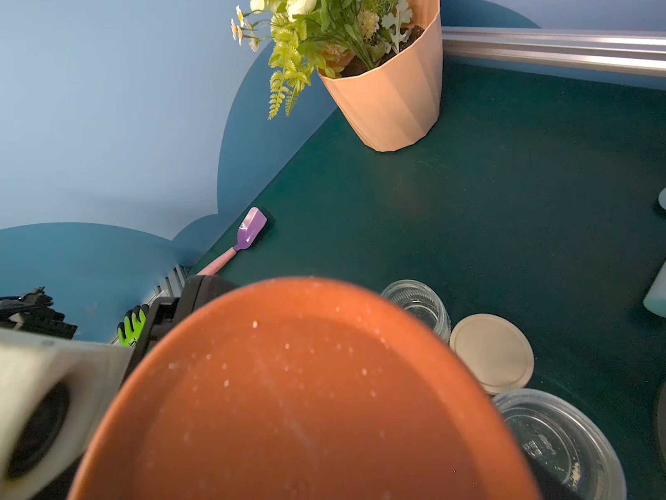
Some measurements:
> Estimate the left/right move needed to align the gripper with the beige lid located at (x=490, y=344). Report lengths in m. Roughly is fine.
Right 0.23 m
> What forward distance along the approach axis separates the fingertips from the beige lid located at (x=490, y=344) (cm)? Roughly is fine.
18 cm
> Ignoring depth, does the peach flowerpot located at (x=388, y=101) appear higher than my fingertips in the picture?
Yes
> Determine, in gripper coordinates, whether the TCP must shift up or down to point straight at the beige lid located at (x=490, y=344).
Down
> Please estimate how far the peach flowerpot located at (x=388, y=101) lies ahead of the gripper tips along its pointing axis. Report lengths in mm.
409 mm
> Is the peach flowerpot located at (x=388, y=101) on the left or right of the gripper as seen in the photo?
Right
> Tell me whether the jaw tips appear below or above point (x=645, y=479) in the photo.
Above
